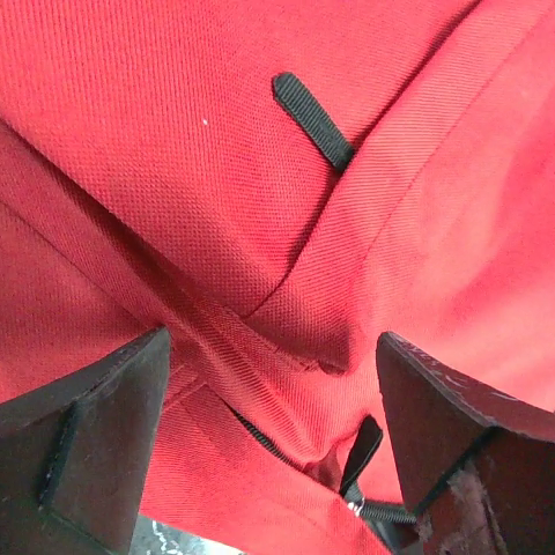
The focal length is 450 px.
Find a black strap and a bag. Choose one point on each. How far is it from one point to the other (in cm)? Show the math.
Black strap: at (294, 97), depth ≈ 13.3 cm
Bag: at (281, 182), depth ≈ 13.2 cm
Gap across the image ≈ 2.6 cm
Depth gap = 13.3 − 13.2 = 0.1 cm
Total distance = √(gap across the image² + depth gap²) = √(2.6² + 0.1²) = 2.6 cm
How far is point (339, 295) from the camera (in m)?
0.141
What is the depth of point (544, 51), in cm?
19.5
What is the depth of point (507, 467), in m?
0.066
